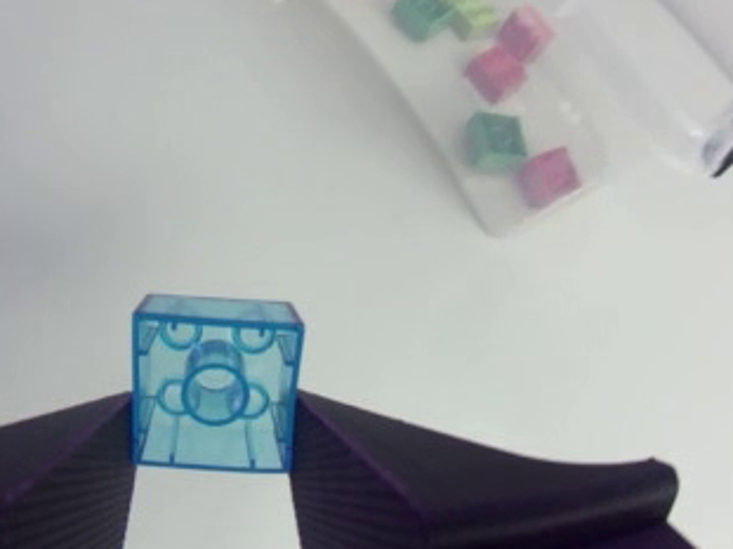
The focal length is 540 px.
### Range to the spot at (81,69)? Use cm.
It's 29.4 centimetres away.

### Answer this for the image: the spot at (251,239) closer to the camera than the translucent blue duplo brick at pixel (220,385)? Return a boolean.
false

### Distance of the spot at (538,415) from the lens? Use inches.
11.8 inches or so.

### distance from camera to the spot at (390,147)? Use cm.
It's roughly 32.6 centimetres from the lens.

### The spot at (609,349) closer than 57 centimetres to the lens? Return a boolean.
true

